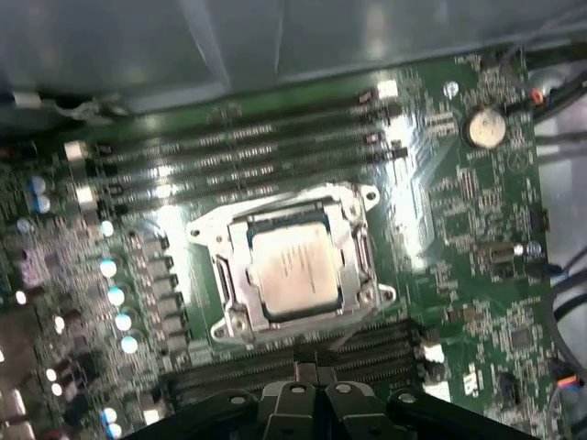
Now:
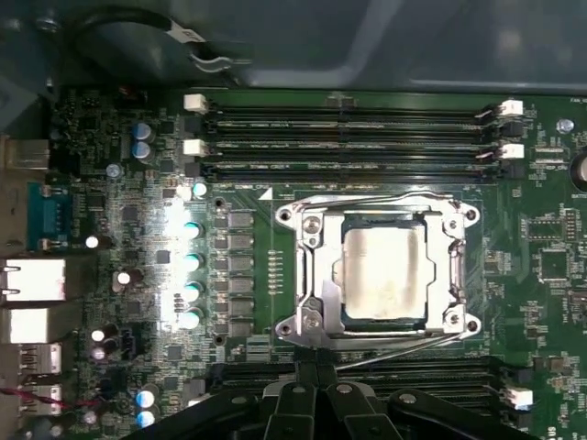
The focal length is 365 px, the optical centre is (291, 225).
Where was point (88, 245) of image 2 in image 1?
[19, 301]
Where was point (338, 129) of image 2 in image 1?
[227, 142]
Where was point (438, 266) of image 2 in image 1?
[345, 251]
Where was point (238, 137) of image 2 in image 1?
[134, 168]
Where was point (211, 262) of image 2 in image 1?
[139, 288]
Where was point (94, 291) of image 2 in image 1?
[40, 335]
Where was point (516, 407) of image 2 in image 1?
[430, 360]
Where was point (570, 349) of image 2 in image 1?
[481, 297]
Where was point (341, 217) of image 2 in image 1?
[245, 226]
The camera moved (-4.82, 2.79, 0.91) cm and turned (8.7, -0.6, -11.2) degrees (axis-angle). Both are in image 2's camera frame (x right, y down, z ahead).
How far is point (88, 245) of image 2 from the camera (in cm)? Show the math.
Match in image 1: (19, 301)
Lens distortion: small
Without the rotation = (19, 301) rotated by (-8.7, 0.6, 11.2) degrees = (1, 303)
Parallax in x = 1 - 88 = -87 px
Pixels from centre = 1 - 291 = -290 px
Depth = (focal length * move right - pixels from centre * move ahead) / parallax = (365 * (-4.82) - (-290) * 0.91) / (-87) = (-1759.3 - (-263.9)) / (-87) = -1495.4 / (-87) = 17.2 cm
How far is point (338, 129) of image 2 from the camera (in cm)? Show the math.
Match in image 1: (227, 142)
Lens distortion: small
Without the rotation = (227, 142) rotated by (-8.7, 0.6, 11.2) degrees = (244, 188)
Parallax in x = 244 - 338 = -94 px
Pixels from centre = 244 - 291 = -47 px
Depth = (focal length * move right - pixels from centre * move ahead) / parallax = (365 * (-4.82) - (-47) * 0.91) / (-94) = (-1759.3 - (-42.77)) / (-94) = -1716.53 / (-94) = 18.3 cm
